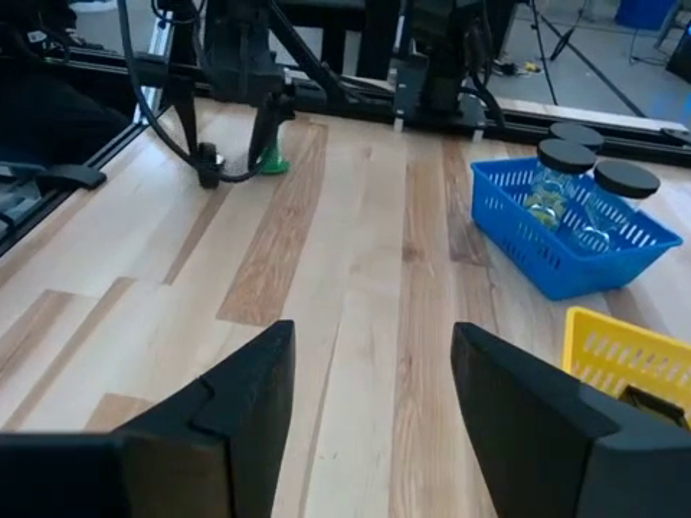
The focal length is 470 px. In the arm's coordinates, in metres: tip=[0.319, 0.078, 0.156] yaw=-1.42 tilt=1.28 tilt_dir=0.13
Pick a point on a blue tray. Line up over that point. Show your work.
Blue tray: at (567, 274)
Going straight down, the gripper lands: below the picture
Error right in the picture ≈ 0.186 m
Error up in the picture ≈ 0.208 m
Picture right, in the arm's axes = (cos(yaw), sin(yaw)) = (cos(-1.42), sin(-1.42)) = (0.150, -0.989)
Picture up, in the arm's axes = (-sin(yaw), cos(yaw)) = (0.989, 0.150)
Move = error right × picture right + error up × picture up = 0.186 × (0.150, -0.989) + 0.208 × (0.989, 0.150) = (0.234, -0.153) m
Target = tip + move = (0.319, 0.078) + (0.234, -0.153) = (0.553, -0.075) m
Length of the move = √(0.234² + (-0.153)²) = 0.280 m
Already lined up (within 0.02 m)? 0.280 ≥ 0.02, so no
